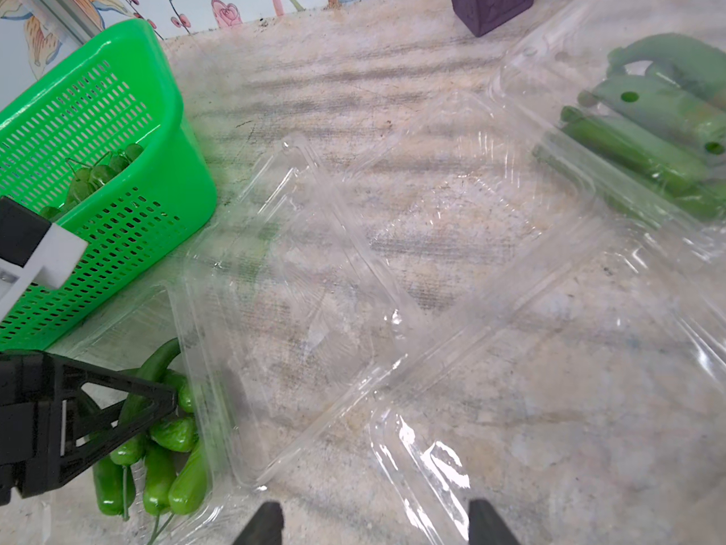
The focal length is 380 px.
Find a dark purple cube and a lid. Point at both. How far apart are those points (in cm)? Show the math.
Dark purple cube: at (483, 18), depth ≈ 34.9 cm
Lid: at (289, 322), depth ≈ 30.5 cm
Gap across the image ≈ 30.6 cm
Depth gap = 34.9 − 30.5 = 4.4 cm
Straight-line distance = √(gap across the image² + depth gap²) = √(30.6² + 4.4²) = 30.9 cm
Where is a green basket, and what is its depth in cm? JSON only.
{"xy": [107, 99], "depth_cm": 45.3}
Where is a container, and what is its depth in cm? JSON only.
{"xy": [725, 94], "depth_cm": 21.7}
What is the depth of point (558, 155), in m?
0.280
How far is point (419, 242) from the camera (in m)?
0.292
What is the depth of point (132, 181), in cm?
29.5
